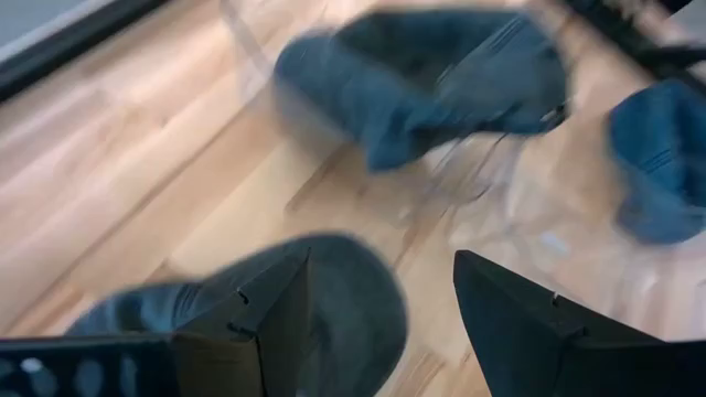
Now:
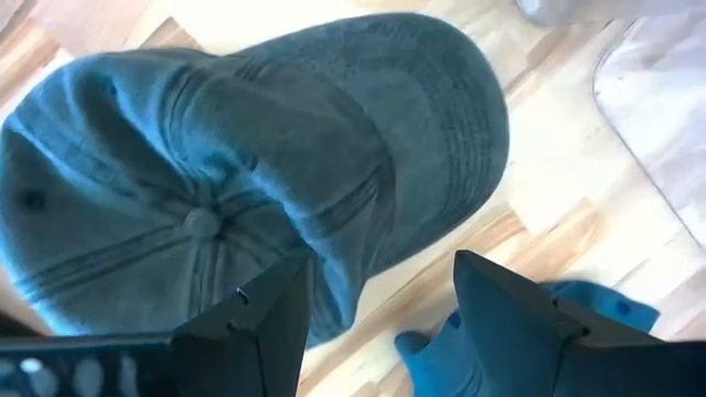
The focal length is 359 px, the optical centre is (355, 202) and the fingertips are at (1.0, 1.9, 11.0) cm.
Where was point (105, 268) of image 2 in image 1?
out of view
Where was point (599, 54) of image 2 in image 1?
[443, 233]
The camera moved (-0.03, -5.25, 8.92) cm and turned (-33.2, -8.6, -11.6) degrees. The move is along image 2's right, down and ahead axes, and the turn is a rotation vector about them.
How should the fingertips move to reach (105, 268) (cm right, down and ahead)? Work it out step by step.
Same point in image 1: out of view, so can't triangulate
Estimated depth ≈ 14.6 cm
Right of the camera = (x - centre x) * depth / focal length = (105 - 355) * 14.6 / 359 = -10.2 cm
Down from the camera = (y - centre y) * depth / focal length = (268 - 202) * 14.6 / 359 = 2.7 cm
From the fingertips = (right, down, depth) - fingertips = (-10.2, 2.7, 14.6) - (1.0, 1.9, 11.0) = (-11.2, 0.8, 3.6) cm
Between the fingers? no
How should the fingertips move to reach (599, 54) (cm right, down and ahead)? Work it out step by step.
Same point in image 1: (443, 233)
Lens distortion: small
With the camera's turn undone = (443, 233) rotated by (33.2, 8.6, 11.6) degrees = (532, 34)
Parallax in x = 532 - 599 = -67 px
Pixels from centre = 532 - 355 = 177 px
Depth = (focal length * move right - pixels from centre * move ahead) / parallax = (359 * (-0.03) - 177 * 8.92) / (-67) = (-10.77 - 1578.84) / (-67) = -1589.61 / (-67) = 23.7 cm
Right of the camera ≈ 16.3 cm
Down from the camera ≈ -9.9 cm
From the fingertips = (right, down, depth) - fingertips = (16.3, -9.9, 23.7) - (1.0, 1.9, 11.0) = (15.3, -11.8, 12.7) cm
Between the fingers? no
